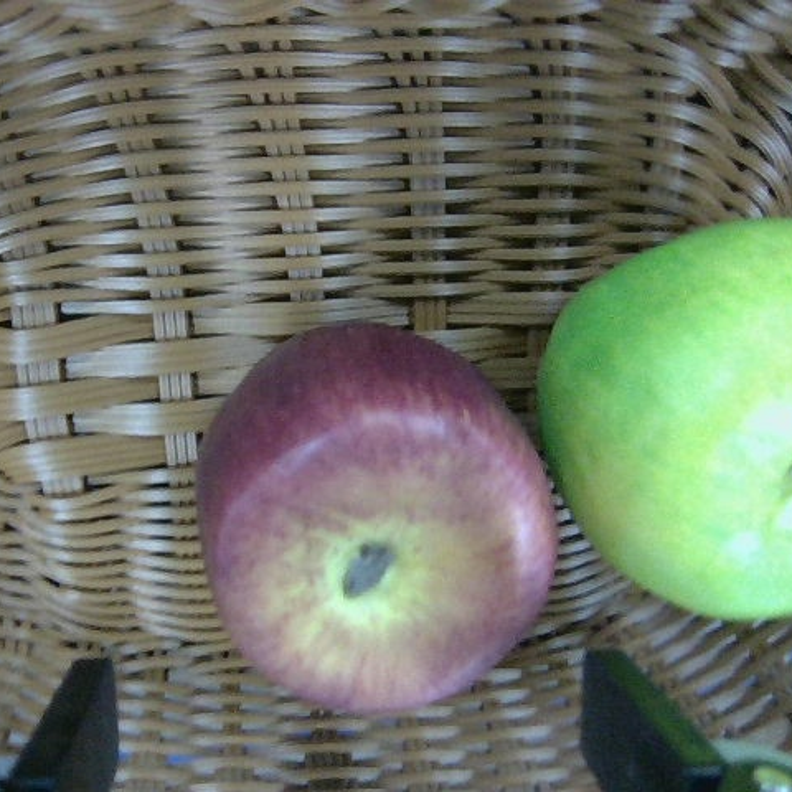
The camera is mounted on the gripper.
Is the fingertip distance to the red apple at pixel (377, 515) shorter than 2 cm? no
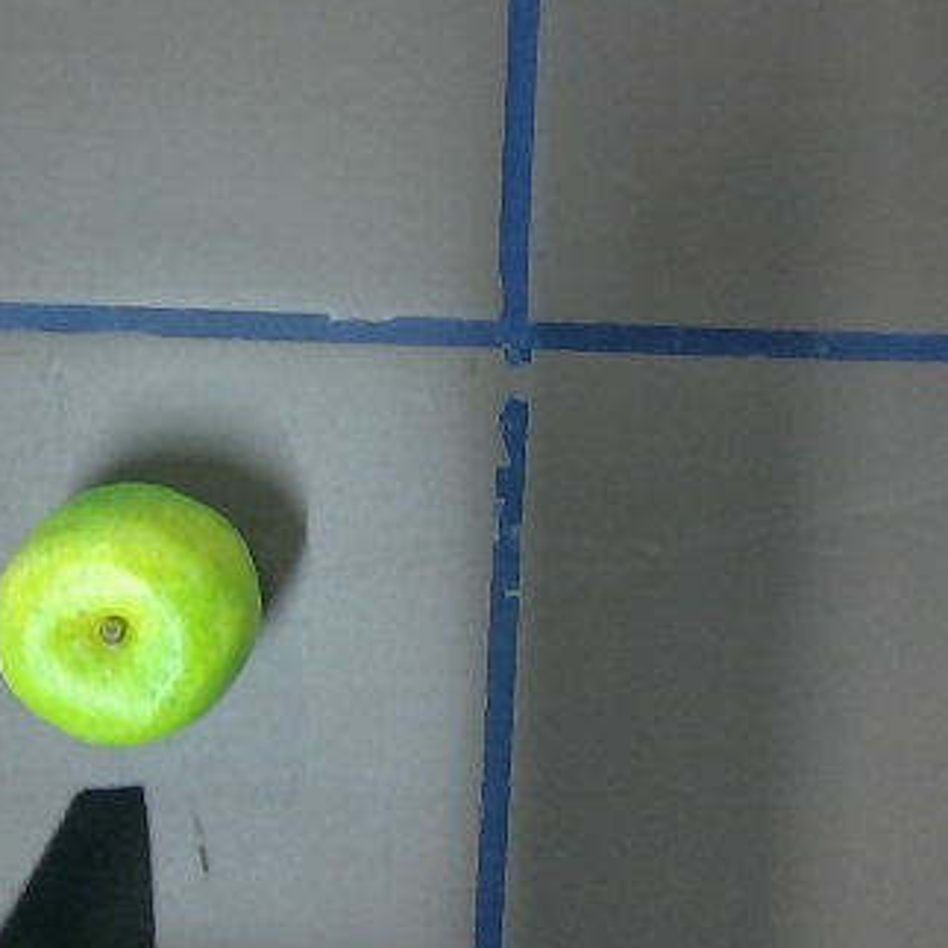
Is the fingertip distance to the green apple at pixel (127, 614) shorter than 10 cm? no
